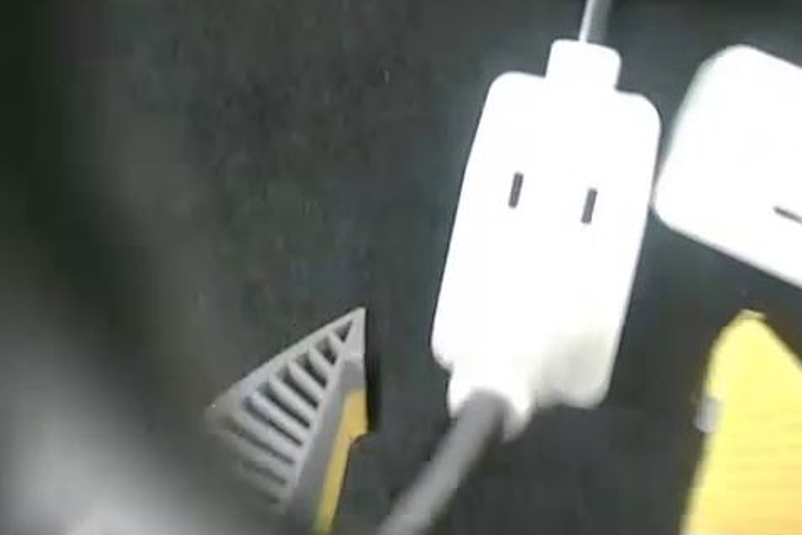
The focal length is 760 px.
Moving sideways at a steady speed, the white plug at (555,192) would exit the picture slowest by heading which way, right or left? left
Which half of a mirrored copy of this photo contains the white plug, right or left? left
